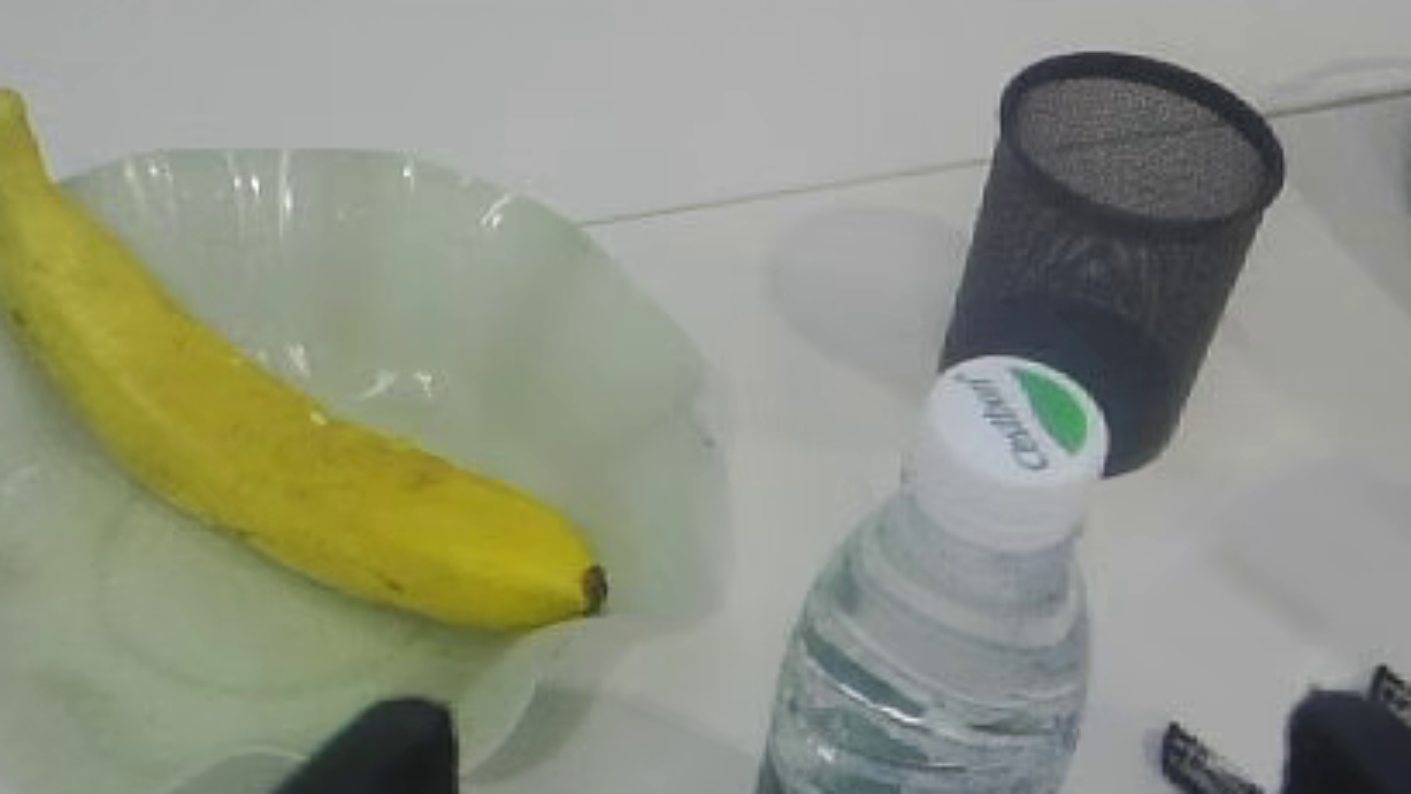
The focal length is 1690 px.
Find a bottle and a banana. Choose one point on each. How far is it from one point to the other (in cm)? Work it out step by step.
Bottle: pixel (922, 737), depth ≈ 30.3 cm
Banana: pixel (239, 450), depth ≈ 43.6 cm
Difference in the image plane ≈ 17.4 cm
Depth difference = 43.6 - 30.3 = 13.3 cm
Total distance = √(difference in the image plane² + depth difference²) = √(17.4² + 13.3²) = 21.9 cm
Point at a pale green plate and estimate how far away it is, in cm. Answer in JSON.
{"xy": [119, 650], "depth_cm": 42.4}
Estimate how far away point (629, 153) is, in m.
0.607
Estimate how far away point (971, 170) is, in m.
0.632
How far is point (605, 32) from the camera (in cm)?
66.0
